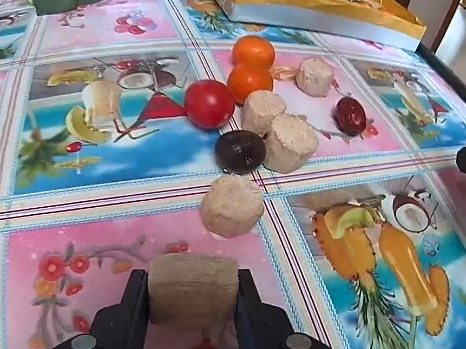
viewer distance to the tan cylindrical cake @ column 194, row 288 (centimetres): 11
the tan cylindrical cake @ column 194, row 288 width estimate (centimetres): 3
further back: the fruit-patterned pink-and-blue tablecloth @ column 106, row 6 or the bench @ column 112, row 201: fruit-patterned pink-and-blue tablecloth
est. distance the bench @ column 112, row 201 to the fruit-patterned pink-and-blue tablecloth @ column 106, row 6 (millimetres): 259
